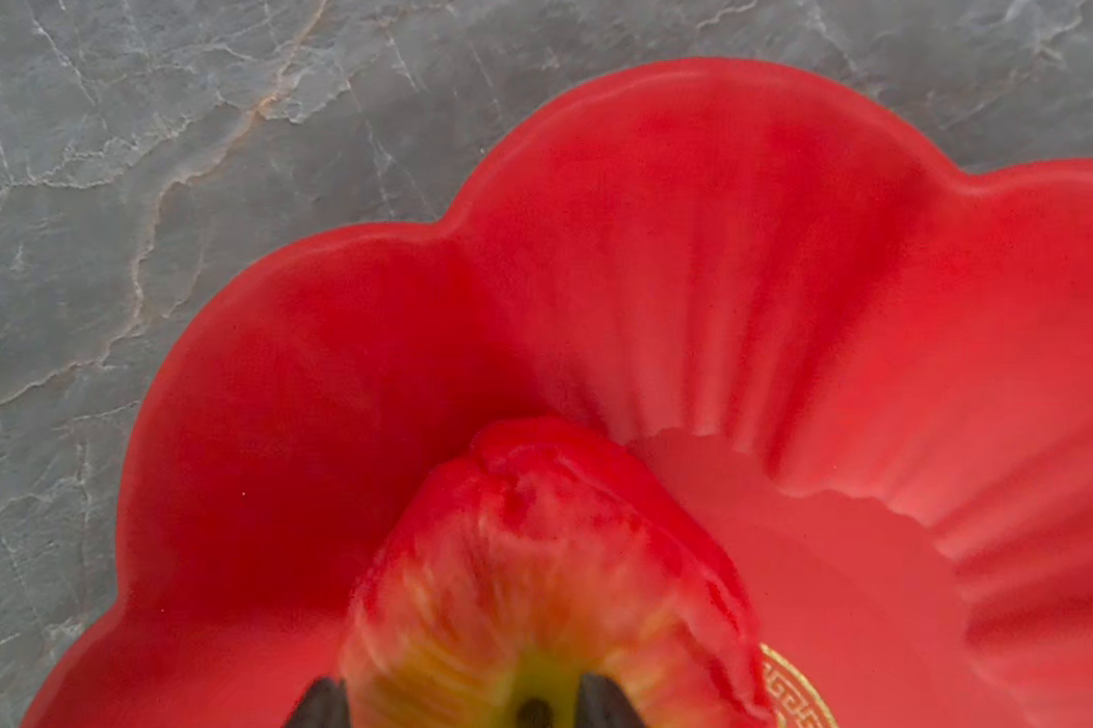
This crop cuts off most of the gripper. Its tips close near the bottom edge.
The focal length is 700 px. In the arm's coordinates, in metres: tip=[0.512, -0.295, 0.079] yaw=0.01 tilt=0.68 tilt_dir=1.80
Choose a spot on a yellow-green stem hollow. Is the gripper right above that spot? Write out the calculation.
Yellow-green stem hollow: pixel (508, 700)
Where the gripper would land: (459, 714)
Gap right in the image: about 0.007 m
Gap up in the image: about 0.002 m
Image right, in the arm's axes = (cos(yaw), sin(yaw)) = (cos(0.01), sin(0.01)) = (1.000, 0.010)
Image up, in the arm's axes = (-sin(yaw), cos(yaw)) = (-0.010, 1.000)
Move = gap right * image right + gap up * image up = 0.007 * (1.000, 0.010) + 0.002 * (-0.010, 1.000) = (0.007, 0.002) m
Goal = tip + move = (0.512, -0.295) + (0.007, 0.002) = (0.519, -0.293) m
Distance to move = sqrt(0.007^2 + 0.002^2) = 0.007 m
Lined up (within 0.02 m)? 0.007 < 0.02, so yes
